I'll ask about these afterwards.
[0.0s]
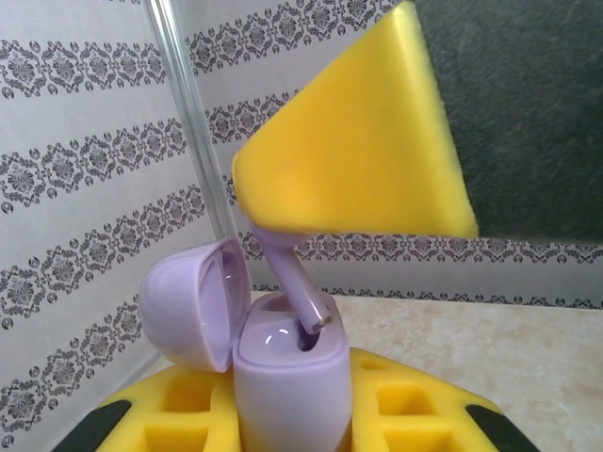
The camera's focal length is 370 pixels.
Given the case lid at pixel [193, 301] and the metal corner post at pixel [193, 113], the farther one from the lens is the metal corner post.
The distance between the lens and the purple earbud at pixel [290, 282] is 3 in.
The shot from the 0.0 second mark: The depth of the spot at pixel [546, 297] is 24 in.
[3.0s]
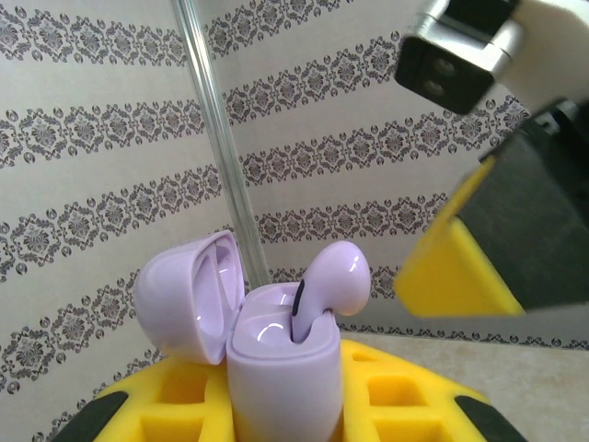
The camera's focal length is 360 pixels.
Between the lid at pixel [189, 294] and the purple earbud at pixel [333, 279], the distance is 1 in.
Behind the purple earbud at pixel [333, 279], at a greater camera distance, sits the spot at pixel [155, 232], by 23 in.
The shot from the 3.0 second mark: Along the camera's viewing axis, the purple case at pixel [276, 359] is 2 in out.
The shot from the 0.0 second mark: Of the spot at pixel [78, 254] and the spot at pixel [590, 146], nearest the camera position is the spot at pixel [590, 146].
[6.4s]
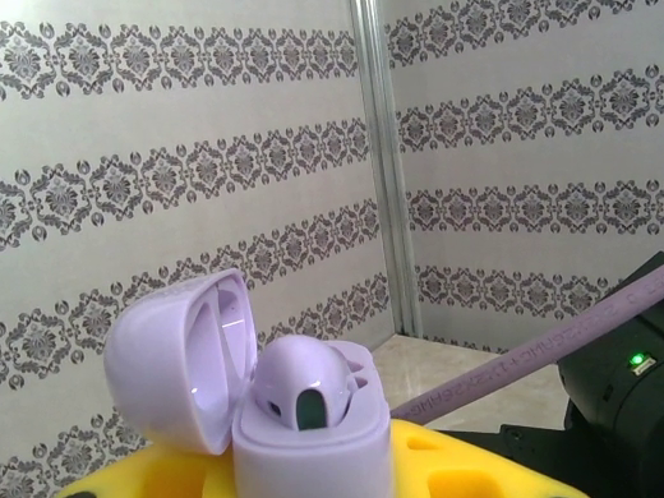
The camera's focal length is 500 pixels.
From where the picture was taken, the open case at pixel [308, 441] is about 2 in away.
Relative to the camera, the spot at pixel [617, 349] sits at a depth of 7 in.
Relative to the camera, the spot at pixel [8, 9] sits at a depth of 18 in.
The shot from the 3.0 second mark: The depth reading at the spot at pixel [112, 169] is 23 in.
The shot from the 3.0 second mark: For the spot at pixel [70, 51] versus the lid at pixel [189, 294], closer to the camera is the lid at pixel [189, 294].
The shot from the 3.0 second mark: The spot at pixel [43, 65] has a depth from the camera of 20 in.
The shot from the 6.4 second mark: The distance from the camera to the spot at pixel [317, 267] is 31 in.
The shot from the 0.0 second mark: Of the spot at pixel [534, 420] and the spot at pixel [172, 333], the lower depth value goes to the spot at pixel [172, 333].
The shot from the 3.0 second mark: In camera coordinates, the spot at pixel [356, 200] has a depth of 27 in.
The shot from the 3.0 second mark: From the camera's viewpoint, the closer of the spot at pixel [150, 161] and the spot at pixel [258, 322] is the spot at pixel [258, 322].
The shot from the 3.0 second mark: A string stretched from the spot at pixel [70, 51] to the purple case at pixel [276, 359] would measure 25 in.
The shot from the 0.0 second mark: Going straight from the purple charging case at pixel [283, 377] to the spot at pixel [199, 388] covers 1 in.
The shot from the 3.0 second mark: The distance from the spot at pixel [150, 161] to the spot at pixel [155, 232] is 5 in.
